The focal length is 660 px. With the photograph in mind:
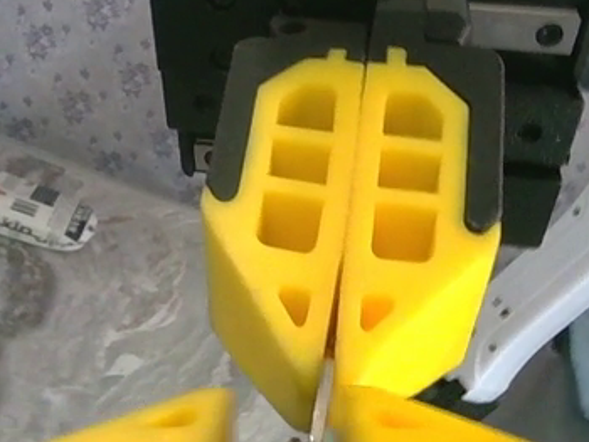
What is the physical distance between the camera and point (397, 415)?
0.271ft

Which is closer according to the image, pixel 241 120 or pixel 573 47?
pixel 241 120

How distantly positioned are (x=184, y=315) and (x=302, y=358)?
22.36 inches

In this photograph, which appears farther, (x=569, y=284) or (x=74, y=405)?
(x=74, y=405)

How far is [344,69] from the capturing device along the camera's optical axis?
12.5 cm

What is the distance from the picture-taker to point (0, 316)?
568 mm

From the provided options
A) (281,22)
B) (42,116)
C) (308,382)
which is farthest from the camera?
(42,116)

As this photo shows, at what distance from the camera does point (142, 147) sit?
2.673ft

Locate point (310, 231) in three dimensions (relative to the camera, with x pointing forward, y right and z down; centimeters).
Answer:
(11.5, 0.3, 0.2)

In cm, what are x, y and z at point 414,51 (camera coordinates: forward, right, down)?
(12.7, 2.3, -3.3)

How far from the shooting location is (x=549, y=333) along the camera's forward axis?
1.613 ft

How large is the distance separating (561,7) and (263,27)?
0.067m

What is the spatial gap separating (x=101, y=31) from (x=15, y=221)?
0.247m

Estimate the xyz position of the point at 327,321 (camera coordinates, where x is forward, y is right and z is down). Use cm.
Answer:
(10.3, 0.5, 1.5)

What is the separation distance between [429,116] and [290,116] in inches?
1.03

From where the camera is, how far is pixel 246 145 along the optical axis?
118 millimetres

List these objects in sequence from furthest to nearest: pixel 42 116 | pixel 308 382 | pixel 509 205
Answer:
pixel 42 116 > pixel 509 205 > pixel 308 382

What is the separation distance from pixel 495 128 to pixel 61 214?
58.0cm

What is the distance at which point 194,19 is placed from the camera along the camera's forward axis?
0.481 ft

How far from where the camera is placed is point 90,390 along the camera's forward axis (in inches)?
21.72

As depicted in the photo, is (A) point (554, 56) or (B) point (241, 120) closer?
(B) point (241, 120)

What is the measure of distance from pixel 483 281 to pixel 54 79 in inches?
29.58

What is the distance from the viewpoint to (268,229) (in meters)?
0.116
